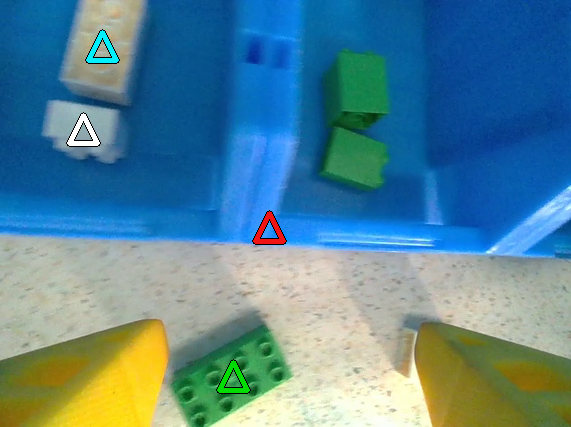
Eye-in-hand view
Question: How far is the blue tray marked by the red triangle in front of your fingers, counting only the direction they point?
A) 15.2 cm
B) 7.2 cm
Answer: B

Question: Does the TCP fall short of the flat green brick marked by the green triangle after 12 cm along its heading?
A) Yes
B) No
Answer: B

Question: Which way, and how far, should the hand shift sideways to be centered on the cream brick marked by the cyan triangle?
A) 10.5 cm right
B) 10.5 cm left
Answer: B

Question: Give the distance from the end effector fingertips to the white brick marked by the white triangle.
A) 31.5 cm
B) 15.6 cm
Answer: B

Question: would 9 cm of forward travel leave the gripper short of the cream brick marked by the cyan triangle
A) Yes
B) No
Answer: A

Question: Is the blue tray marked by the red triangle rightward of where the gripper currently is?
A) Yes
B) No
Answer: B

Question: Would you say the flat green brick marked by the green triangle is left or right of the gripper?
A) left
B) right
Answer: A

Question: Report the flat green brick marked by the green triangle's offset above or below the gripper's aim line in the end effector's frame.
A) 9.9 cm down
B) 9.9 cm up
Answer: A

